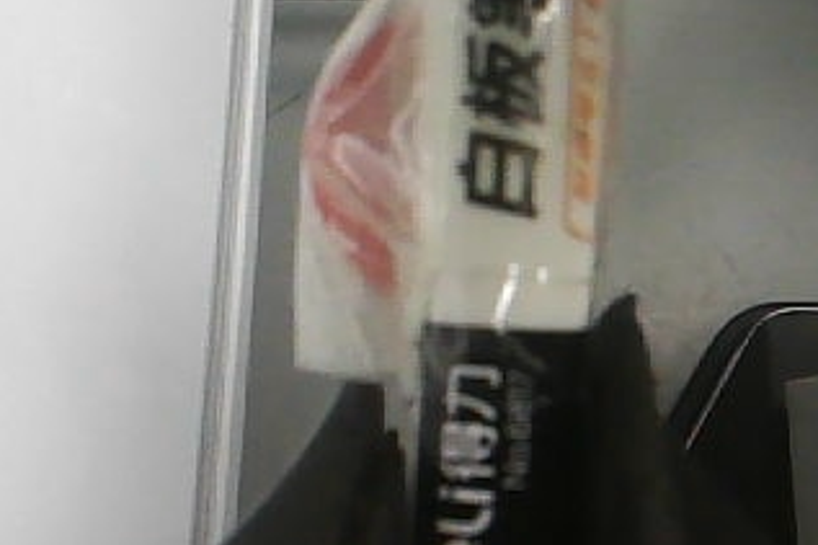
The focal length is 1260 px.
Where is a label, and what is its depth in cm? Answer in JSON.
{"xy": [499, 391], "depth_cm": 10.2}
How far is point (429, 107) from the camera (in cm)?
10.6
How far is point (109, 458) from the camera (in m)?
0.372
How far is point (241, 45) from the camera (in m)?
0.453
